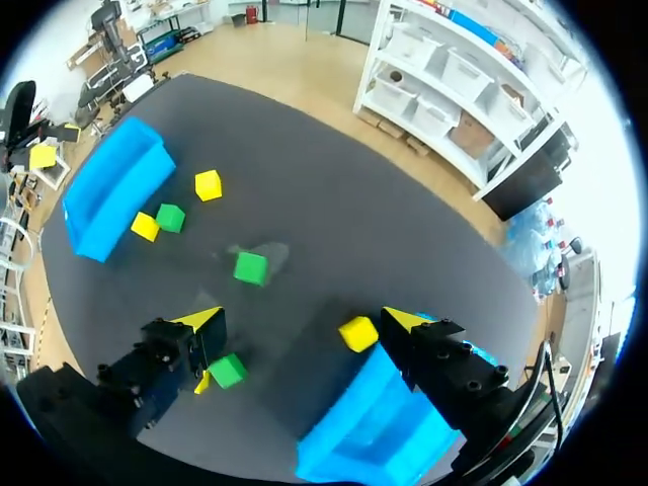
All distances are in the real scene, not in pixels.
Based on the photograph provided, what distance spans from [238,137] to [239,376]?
1.156ft

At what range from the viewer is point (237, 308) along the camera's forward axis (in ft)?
0.772

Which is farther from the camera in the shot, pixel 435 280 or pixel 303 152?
pixel 303 152

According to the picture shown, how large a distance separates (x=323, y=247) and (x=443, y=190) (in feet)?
4.232

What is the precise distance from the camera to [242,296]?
0.790ft

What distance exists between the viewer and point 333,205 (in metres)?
0.287

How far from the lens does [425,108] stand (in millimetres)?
986

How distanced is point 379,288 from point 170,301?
0.272 m

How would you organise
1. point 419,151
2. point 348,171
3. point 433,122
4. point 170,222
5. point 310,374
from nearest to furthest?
1. point 310,374
2. point 170,222
3. point 348,171
4. point 433,122
5. point 419,151

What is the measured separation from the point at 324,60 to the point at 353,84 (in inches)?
22.43

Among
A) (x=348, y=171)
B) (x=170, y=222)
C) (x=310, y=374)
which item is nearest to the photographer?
(x=310, y=374)

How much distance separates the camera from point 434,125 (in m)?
1.035

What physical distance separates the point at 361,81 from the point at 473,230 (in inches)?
51.23

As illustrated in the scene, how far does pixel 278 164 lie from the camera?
0.306 m

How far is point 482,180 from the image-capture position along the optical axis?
41.51 inches

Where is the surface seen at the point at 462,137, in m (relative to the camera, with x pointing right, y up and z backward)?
(1.009, 0.667, -1.056)

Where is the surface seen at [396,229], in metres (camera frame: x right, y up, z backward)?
(0.117, 0.010, -0.280)

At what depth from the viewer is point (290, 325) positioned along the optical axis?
233mm

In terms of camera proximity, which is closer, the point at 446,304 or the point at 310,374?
the point at 310,374

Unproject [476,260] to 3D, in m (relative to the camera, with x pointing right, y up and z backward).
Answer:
(0.267, -0.039, -0.270)

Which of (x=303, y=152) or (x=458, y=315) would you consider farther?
(x=303, y=152)

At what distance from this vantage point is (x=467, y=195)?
3.890ft

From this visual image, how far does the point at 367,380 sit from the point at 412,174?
1.296 m
